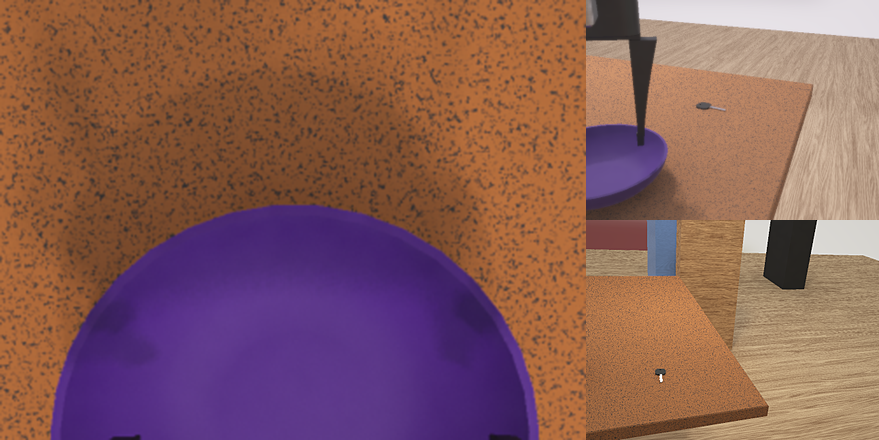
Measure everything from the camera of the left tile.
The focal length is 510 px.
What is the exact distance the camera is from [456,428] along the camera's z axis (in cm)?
17.4

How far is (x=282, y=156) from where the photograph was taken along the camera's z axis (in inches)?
7.50

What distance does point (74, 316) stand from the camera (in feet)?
0.633

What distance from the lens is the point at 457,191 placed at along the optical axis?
188 mm

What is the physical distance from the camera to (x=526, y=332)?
18.6cm

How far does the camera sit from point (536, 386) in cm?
18.6

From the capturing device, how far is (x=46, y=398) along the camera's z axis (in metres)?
0.193

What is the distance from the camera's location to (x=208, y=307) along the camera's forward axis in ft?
0.596

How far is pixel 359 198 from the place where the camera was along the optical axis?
7.45 inches
